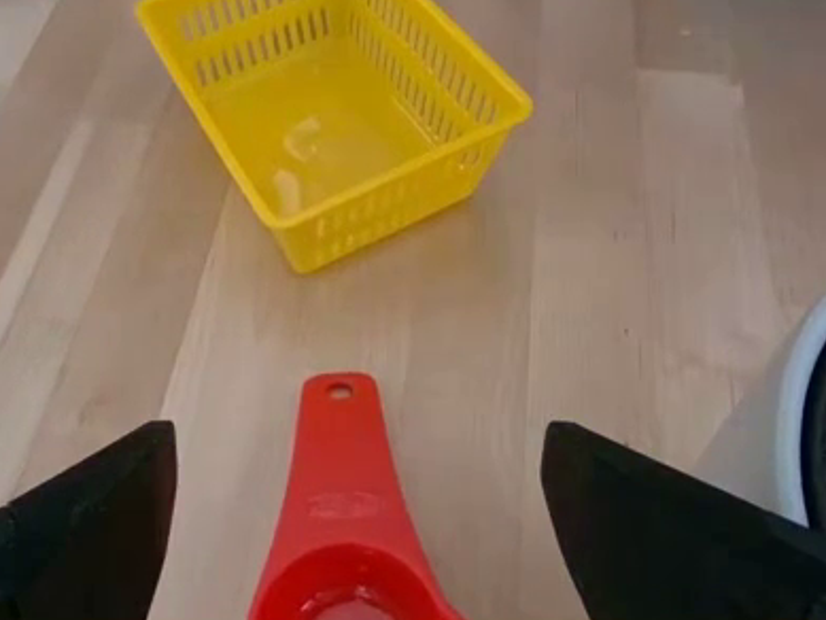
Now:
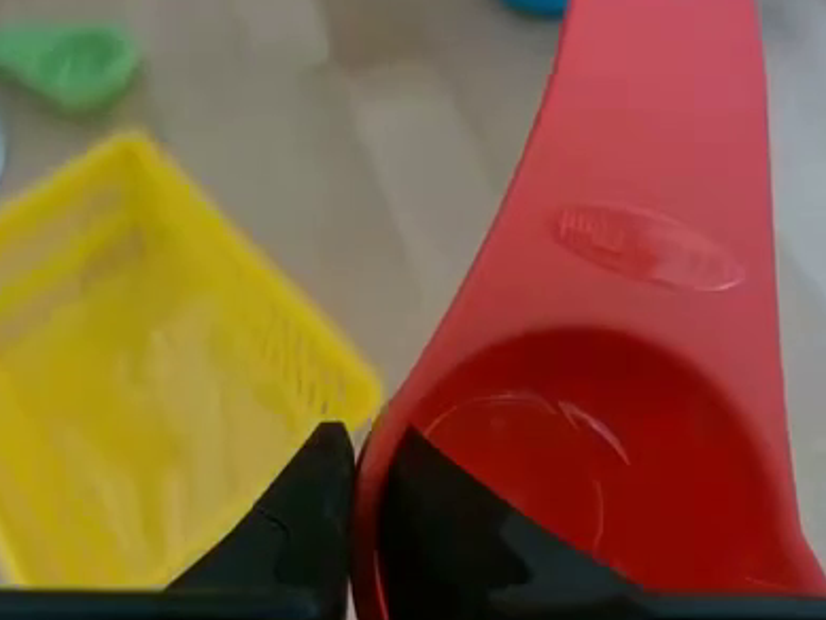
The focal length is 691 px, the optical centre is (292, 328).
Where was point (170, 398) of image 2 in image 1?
[317, 126]
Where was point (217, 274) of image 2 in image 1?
[386, 40]
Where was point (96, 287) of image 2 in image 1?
[290, 32]
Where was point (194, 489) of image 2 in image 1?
[312, 186]
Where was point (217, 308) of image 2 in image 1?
[375, 76]
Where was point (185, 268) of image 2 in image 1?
[361, 39]
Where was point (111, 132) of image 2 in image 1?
out of view
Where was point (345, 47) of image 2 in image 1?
out of view
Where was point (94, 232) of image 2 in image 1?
out of view
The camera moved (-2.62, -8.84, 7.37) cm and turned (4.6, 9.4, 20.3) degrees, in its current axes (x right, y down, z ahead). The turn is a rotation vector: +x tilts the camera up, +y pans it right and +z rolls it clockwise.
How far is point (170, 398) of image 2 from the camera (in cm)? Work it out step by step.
In image 1: (317, 126)
Lens distortion: small
Corrected for the turn = (317, 126) rotated by (-4.6, -9.4, -20.3) degrees = (144, 205)
Disparity in y = 205 − 398 = -193 px
Pixels from centre = 205 − 328 = -123 px
Depth = (focal length × move down − pixels from centre × move ahead) ÷ disparity = (691 × (-8.84) − (-123) × 7.37) ÷ (-193) = (-6108.44 − (-906.51)) ÷ (-193) = -5201.93 ÷ (-193) = 27.0 cm
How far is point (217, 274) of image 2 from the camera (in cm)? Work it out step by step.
In image 1: (386, 40)
Lens distortion: small
Corrected for the turn = (386, 40) rotated by (-4.6, -9.4, -20.3) degrees = (180, 107)
Disparity in y = 107 − 274 = -167 px
Pixels from centre = 107 − 328 = -221 px
Depth = (focal length × move down − pixels from centre × move ahead) ÷ disparity = (691 × (-8.84) − (-221) × 7.37) ÷ (-167) = (-6108.44 − (-1628.77)) ÷ (-167) = -4479.67 ÷ (-167) = 26.8 cm
